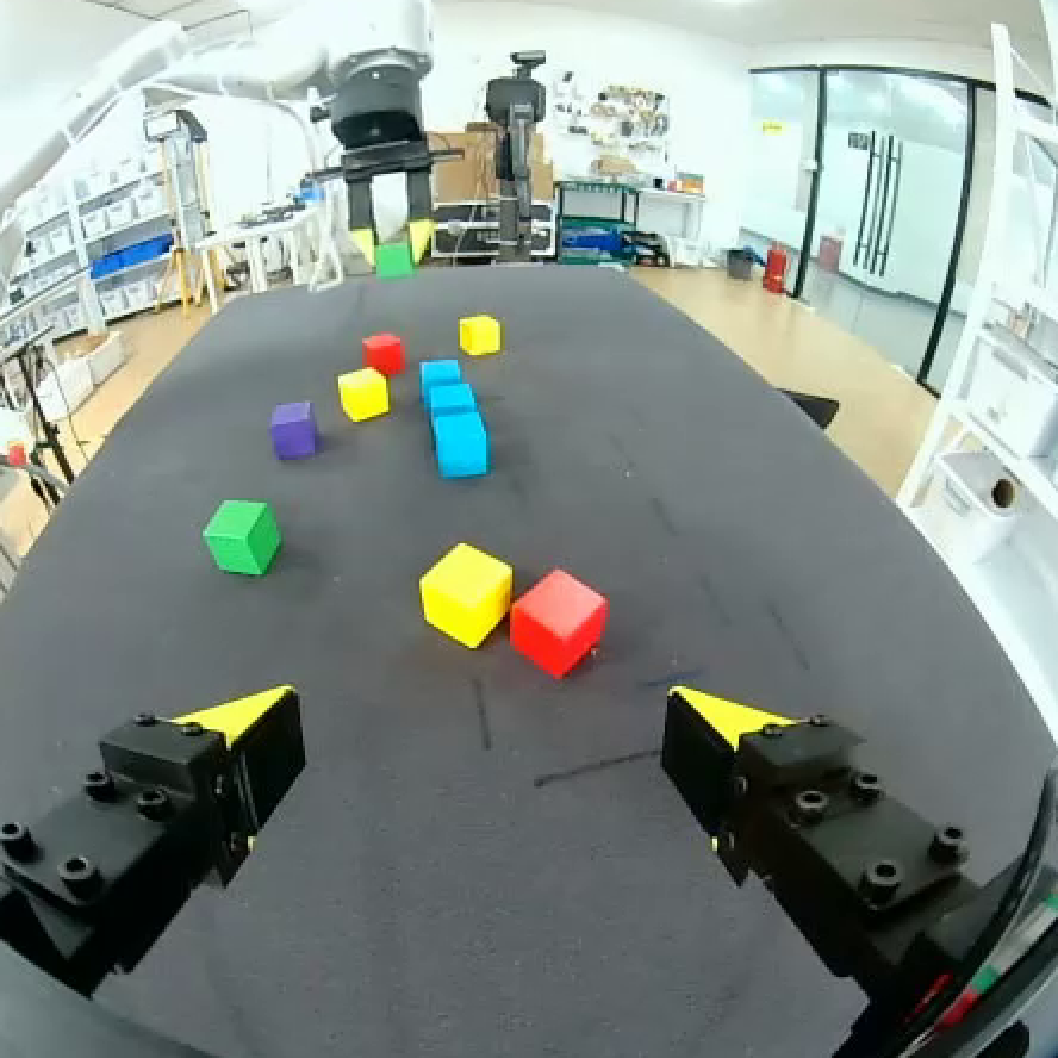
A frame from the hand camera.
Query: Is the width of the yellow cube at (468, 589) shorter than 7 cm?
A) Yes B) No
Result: A)
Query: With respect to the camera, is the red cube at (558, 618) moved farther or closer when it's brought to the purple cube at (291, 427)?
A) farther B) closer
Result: A)
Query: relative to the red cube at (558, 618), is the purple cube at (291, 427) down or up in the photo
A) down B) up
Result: B)
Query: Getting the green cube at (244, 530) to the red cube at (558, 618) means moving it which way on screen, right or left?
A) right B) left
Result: A)
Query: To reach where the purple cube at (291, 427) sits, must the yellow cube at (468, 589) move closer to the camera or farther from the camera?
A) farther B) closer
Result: A)
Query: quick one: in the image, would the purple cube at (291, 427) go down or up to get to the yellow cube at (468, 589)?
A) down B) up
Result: A)
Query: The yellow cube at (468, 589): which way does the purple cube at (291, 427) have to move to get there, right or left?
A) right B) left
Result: A)
